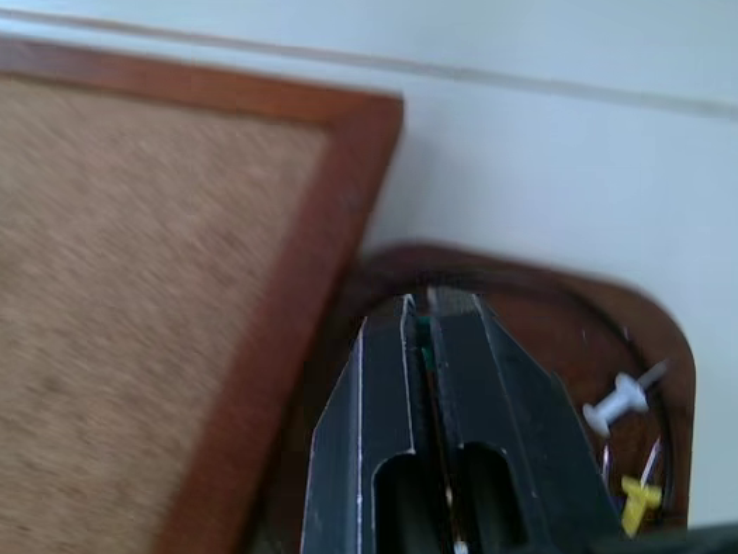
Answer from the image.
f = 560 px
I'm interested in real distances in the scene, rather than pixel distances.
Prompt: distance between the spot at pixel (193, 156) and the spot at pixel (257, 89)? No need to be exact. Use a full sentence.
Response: The distance separating the spot at pixel (193, 156) and the spot at pixel (257, 89) is roughly 34 millimetres.

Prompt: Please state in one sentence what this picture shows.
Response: The picture shows a dark gripper above a brown wooden tray holding push pins, beside a wood-framed cork board on a white surface.

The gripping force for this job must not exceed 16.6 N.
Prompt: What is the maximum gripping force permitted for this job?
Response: The maximum permitted gripping force is 16.6 N.

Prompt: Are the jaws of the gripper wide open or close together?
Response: The jaws of the gripper are close together.

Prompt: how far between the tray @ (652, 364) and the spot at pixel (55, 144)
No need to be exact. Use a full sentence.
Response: The tray @ (652, 364) and the spot at pixel (55, 144) sit about 190 millimetres from each other.

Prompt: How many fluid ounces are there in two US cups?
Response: 16 US fluid ounces

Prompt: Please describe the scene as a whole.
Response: A cork board with a reddish-brown wooden frame occupies the left side of the view, resting on a white surface. Beside it is a dark brown wooden tray with rounded corners, in which a white push pin and a yellow push pin are visible. A dark gripper extends over the tray from the lower edge of the view.

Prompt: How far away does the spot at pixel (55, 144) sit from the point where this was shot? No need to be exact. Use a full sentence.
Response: As far as I can tell, the spot at pixel (55, 144) is 177 millimetres from the camera.

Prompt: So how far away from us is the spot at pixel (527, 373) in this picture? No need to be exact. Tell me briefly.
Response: The spot at pixel (527, 373) sits 71 millimetres from the camera.

